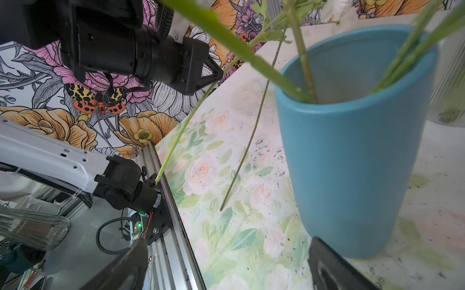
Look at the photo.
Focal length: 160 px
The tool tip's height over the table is 18.5 centimeters.
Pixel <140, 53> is 26.1 centimeters above the table.
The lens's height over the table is 27.7 centimeters.
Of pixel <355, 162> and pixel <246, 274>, pixel <246, 274> is lower.
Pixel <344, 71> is 19.6 centimeters above the table.
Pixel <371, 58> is 20.2 centimeters above the table.
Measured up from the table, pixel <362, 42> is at 21.0 centimeters.
